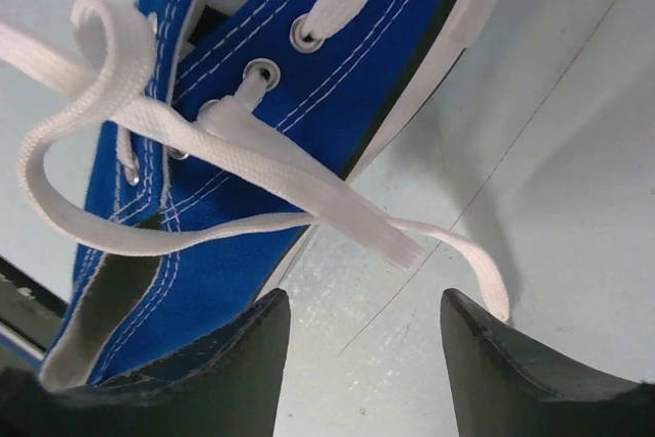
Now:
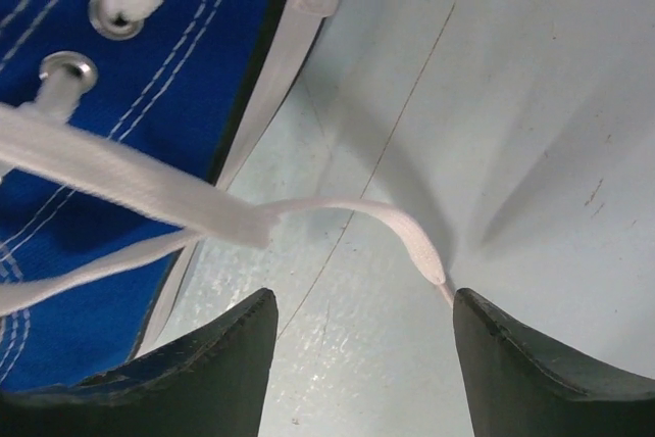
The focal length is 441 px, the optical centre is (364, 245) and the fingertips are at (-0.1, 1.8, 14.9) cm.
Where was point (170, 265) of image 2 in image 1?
[289, 246]
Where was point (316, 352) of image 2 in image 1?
[395, 349]
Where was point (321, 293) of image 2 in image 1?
[411, 294]
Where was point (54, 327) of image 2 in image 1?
[192, 282]
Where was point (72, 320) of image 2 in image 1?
[208, 278]
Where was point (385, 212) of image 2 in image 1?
[467, 248]
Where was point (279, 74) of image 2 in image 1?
[416, 93]
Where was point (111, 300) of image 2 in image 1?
[240, 267]
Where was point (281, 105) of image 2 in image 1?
[409, 121]
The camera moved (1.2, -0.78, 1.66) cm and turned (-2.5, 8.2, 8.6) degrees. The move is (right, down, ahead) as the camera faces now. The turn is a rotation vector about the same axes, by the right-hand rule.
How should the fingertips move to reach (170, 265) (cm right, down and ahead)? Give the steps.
Match in image 1: (289, 246)
Lens distortion: small
Without the rotation = (289, 246) rotated by (2.5, -8.2, -8.6) degrees = (222, 243)
Parallax in x = 222 − 170 = 52 px
Pixels from centre = 222 − 364 = -142 px
Depth = (focal length × move right − pixels from centre × move ahead) / parallax = (441 × 1.2 − (-142) × 1.66) / 52 = (529.2 − (-235.72)) / 52 = 764.92 / 52 = 14.7 cm
Right of the camera = (x − centre x) × depth / focal length = (170 − 364) × 14.7 / 441 = -6.5 cm
Down from the camera = (y − centre y) × depth / focal length = (265 − 245) × 14.7 / 441 = 0.7 cm
Offset = (right, down, depth) − fingertips = (-6.5, 0.7, 14.7) − (-0.1, 1.8, 14.9) = (-6.4, -1.1, -0.2) cm
If I closed now, would that point be between the fingertips? no
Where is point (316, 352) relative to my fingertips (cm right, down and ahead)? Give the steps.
Match in image 1: (395, 349)
Lens distortion: small
Without the rotation = (395, 349) rotated by (2.5, -8.2, -8.6) degrees = (346, 328)
Parallax in x = 346 − 316 = 30 px
Pixels from centre = 346 − 364 = -18 px
Depth = (focal length × move right − pixels from centre × move ahead) / parallax = (441 × 1.2 − (-18) × 1.66) / 30 = (529.2 − (-29.88)) / 30 = 559.08 / 30 = 18.6 cm
Right of the camera = (x − centre x) × depth / focal length = (316 − 364) × 18.6 / 441 = -2.0 cm
Down from the camera = (y − centre y) × depth / focal length = (352 − 245) × 18.6 / 441 = 4.5 cm
Offset = (right, down, depth) − fingertips = (-2.0, 4.5, 18.6) − (-0.1, 1.8, 14.9) = (-1.9, 2.7, 3.7) cm
If I closed now, would that point be between the fingertips? no
